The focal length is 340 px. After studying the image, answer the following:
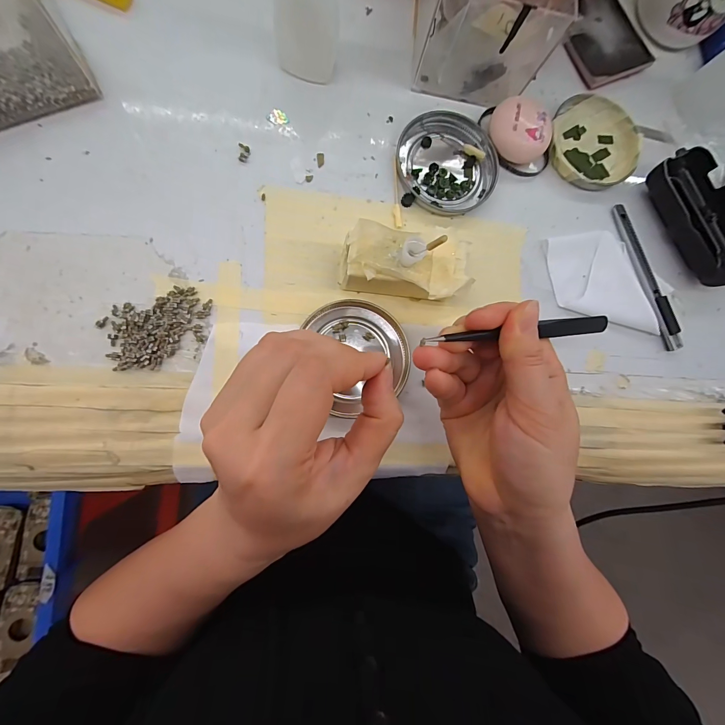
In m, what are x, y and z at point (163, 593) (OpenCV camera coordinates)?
(-0.117, 0.136, 0.199)

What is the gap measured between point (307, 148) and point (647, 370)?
0.321 m

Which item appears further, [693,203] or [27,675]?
[693,203]

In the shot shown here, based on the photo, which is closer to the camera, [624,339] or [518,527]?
[518,527]

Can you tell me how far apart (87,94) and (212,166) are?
8.7cm

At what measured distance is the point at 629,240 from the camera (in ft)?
0.912

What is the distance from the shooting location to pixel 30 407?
20.3 cm

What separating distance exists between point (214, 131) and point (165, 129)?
0.106ft

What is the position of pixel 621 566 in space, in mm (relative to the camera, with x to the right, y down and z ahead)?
(1168, 922, 1522)

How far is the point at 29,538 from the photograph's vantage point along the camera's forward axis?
1.408 ft

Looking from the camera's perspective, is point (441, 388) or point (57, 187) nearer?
point (441, 388)

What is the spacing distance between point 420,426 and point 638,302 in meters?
0.208

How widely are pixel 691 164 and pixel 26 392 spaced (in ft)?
1.696

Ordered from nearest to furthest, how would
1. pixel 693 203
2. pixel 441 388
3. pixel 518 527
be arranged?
pixel 441 388
pixel 518 527
pixel 693 203

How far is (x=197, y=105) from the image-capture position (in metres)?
0.242

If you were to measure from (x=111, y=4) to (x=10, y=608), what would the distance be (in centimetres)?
64.4

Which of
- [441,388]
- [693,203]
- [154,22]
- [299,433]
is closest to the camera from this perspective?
[299,433]

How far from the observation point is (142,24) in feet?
0.795

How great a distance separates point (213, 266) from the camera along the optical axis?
0.762 ft

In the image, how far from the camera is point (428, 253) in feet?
0.722

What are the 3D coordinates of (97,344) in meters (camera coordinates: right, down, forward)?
(-0.169, -0.012, 0.215)

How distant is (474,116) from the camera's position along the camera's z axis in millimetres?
269

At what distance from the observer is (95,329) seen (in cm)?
21.5
